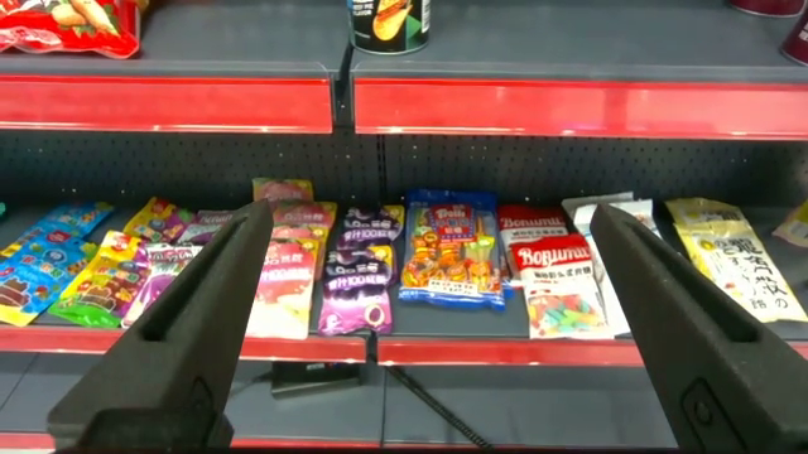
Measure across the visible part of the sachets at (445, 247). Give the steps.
Physical size ≈ 14.8 cm
Opposite edges: (406, 245), (499, 251)
Apparent size = sqrt((499 - 406)^2 + (251 - 245)^2) = 93 px
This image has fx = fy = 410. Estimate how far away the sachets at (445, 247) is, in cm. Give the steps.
Distance from the camera = focal length * physical size / apparent size = 410 * 14.8 / 93 = 65.2 cm
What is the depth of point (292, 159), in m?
0.719
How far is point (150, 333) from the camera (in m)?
0.080
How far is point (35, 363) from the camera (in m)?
0.980
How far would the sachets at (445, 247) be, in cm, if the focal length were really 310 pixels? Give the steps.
Distance from the camera = focal length * physical size / apparent size = 310 * 14.8 / 93 = 49.3 cm
